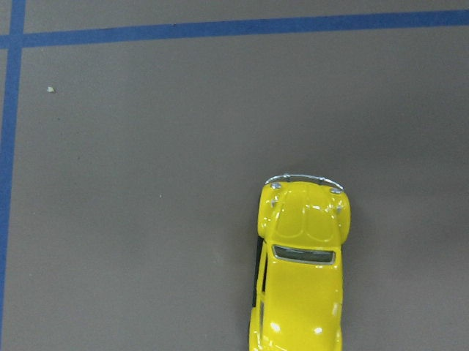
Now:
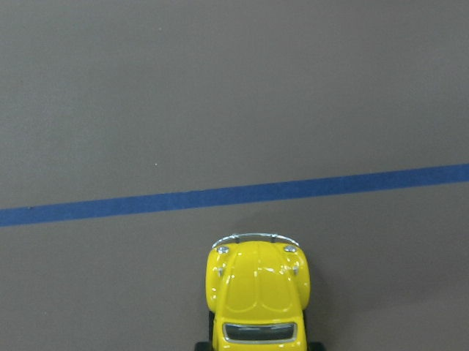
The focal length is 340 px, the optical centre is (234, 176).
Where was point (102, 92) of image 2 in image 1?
out of view
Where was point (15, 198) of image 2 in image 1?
[159, 16]
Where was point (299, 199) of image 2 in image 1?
[418, 30]
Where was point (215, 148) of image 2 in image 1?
out of view
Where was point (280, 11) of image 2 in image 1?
out of view
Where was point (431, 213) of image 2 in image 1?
out of view
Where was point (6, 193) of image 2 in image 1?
[151, 12]
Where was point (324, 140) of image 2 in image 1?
out of view
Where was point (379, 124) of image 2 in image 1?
out of view
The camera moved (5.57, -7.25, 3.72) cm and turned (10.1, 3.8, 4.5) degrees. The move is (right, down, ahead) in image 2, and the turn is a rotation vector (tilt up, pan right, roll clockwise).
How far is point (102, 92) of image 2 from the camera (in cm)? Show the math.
Match in image 1: out of view, so can't triangulate
Depth by eye ≈ 21.3 cm
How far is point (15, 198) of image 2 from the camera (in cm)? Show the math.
Match in image 1: (159, 16)
Lens distortion: small
With the camera's turn undone = (159, 16) rotated by (-10.1, -3.8, -4.5) degrees = (131, 89)
Parallax in x = 131 − 15 = 116 px
Pixels from centre = 131 − 234 = -103 px
Depth = (focal length × move right − pixels from centre × move ahead) / parallax = (340 × 5.57 − (-103) × 3.72) / 116 = (1893.8 − (-383.16)) / 116 = 2276.96 / 116 = 19.6 cm
